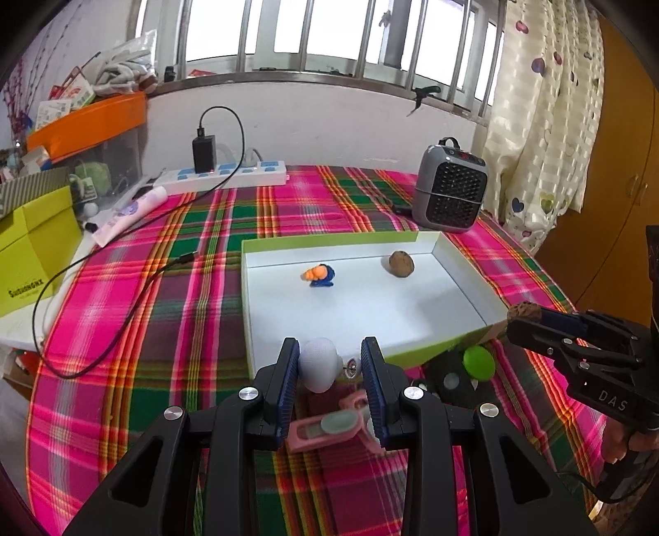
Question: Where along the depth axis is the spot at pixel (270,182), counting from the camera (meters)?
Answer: Depth: 0.420 meters.

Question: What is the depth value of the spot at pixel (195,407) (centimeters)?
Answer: Maybe 14.9 centimeters.

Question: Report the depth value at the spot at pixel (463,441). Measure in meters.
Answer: Approximately 0.061 meters.

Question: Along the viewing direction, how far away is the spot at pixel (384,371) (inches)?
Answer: 3.5 inches.

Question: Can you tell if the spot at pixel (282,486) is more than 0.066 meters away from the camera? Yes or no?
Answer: yes

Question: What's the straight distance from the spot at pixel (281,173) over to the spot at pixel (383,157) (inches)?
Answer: About 12.8 inches, straight-line.

